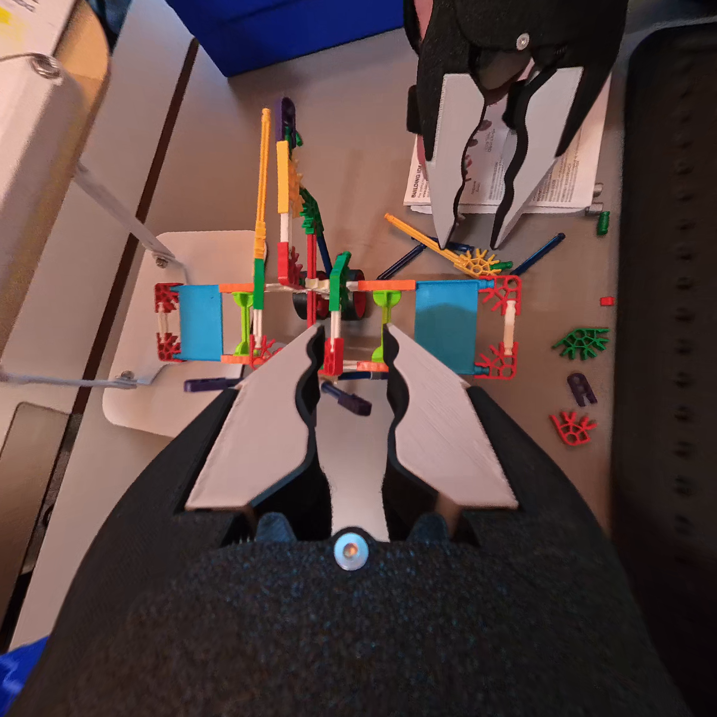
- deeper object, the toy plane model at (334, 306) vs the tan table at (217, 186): tan table
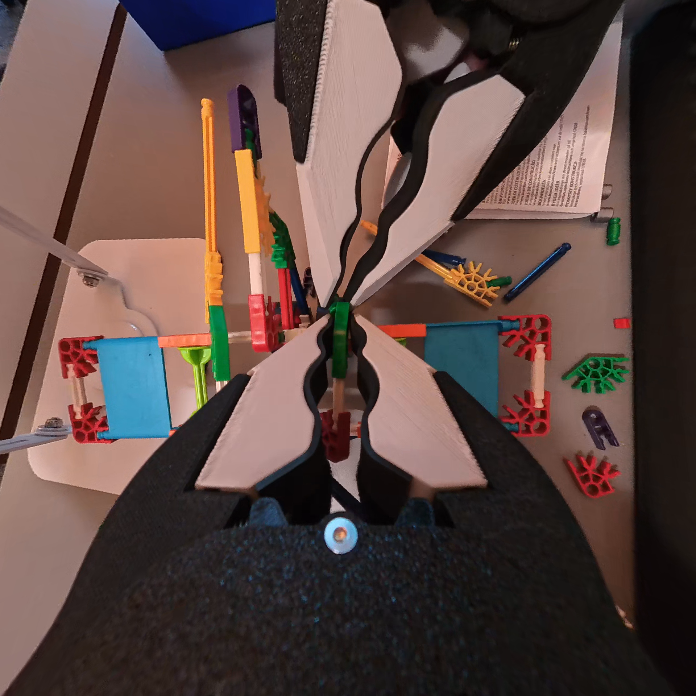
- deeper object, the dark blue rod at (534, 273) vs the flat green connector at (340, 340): dark blue rod
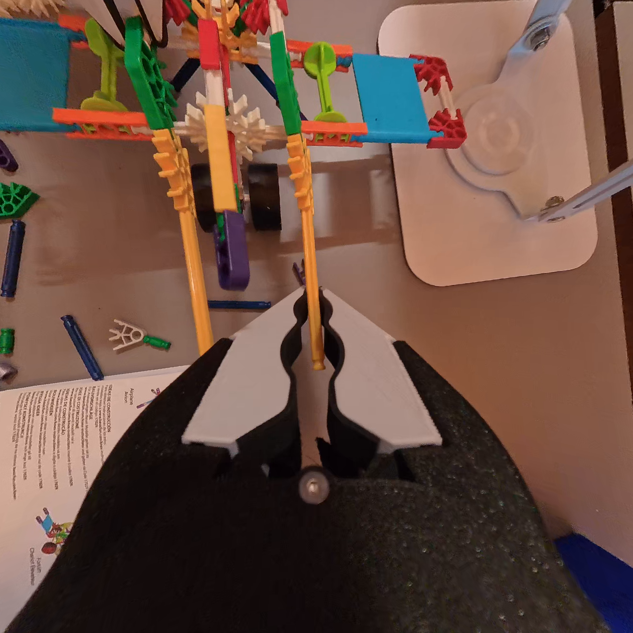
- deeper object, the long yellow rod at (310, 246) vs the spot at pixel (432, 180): spot at pixel (432, 180)
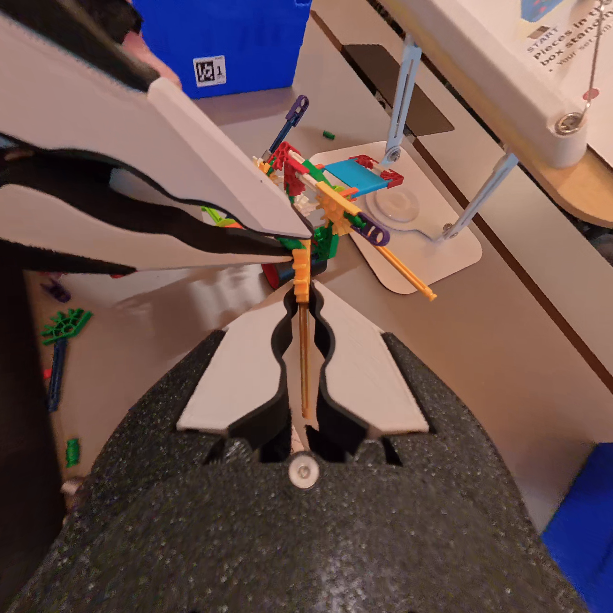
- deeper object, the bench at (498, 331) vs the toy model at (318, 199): bench
